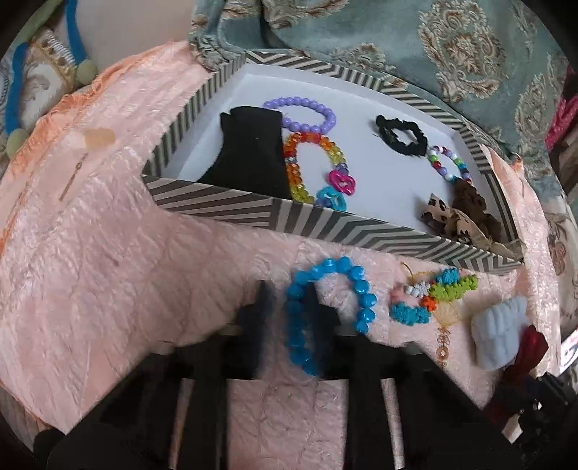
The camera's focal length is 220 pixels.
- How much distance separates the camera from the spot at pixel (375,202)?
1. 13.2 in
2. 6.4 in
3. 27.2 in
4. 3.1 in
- 2. 6.4 in
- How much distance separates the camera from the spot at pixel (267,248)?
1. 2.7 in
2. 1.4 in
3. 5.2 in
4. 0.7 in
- 3. 5.2 in
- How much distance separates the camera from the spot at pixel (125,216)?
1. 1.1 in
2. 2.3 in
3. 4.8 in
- 3. 4.8 in
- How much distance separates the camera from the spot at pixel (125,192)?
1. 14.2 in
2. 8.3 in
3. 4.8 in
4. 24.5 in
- 3. 4.8 in
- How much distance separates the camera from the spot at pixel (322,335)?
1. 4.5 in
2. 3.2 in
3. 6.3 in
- 2. 3.2 in
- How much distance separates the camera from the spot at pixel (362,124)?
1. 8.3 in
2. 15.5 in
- 1. 8.3 in
